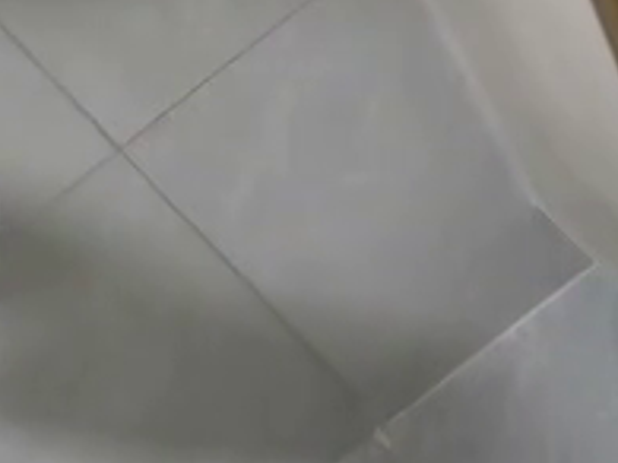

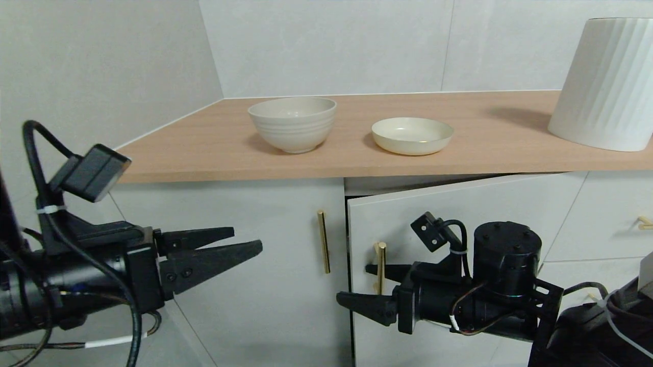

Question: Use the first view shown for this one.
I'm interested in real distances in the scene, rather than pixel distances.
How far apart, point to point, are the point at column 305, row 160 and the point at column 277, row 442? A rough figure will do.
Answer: 29 cm

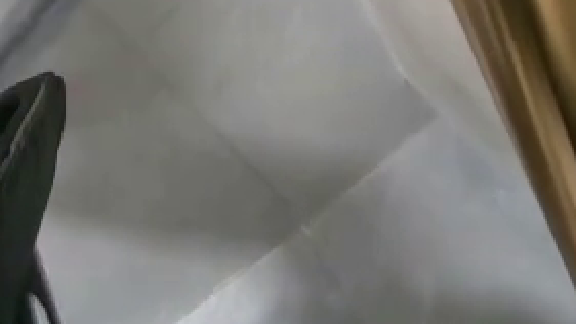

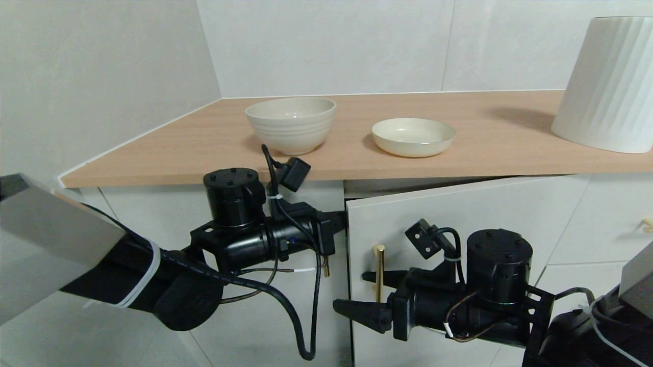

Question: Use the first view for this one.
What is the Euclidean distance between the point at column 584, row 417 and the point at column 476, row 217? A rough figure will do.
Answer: 19 cm

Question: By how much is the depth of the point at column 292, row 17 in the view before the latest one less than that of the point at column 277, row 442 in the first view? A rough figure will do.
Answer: 20 cm

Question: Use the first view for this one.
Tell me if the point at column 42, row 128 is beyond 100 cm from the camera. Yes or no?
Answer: No

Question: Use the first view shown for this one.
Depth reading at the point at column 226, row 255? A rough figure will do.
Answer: 73 cm

